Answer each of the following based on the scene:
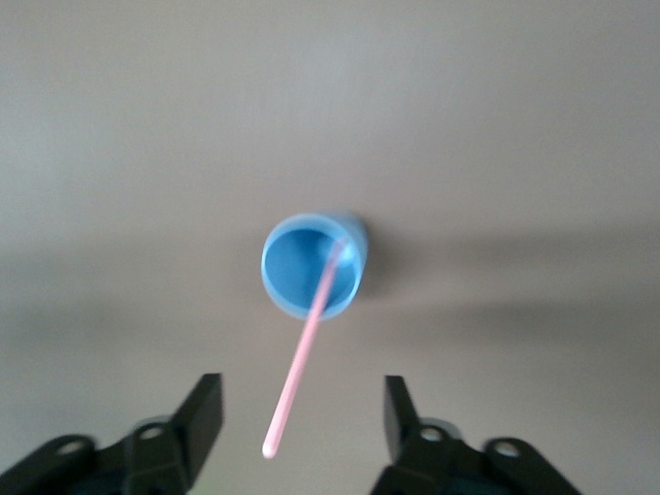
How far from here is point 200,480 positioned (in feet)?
1.691

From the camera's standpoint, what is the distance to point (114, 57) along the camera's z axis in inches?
16.35

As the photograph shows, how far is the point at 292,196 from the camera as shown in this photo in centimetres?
40.5

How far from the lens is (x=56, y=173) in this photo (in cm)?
46.5

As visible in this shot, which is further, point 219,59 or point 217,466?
point 217,466

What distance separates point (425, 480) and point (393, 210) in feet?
1.020

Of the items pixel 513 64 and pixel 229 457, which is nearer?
pixel 513 64

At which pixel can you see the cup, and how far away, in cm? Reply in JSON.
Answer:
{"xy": [308, 267], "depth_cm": 37.7}

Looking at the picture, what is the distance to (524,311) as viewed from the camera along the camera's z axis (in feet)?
1.242

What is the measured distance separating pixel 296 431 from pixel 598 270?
36.1cm

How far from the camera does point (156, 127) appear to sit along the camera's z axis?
422 millimetres

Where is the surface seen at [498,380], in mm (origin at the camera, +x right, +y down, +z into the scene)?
(167, 132, 400)

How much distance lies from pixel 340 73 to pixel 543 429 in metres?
0.403

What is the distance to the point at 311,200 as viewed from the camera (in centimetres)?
40.1

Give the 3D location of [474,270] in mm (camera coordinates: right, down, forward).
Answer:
(136, 21, 381)

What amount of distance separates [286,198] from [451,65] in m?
0.195

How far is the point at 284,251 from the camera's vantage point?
13.79 inches

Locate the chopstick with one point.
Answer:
(304, 356)

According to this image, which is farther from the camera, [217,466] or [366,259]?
[217,466]
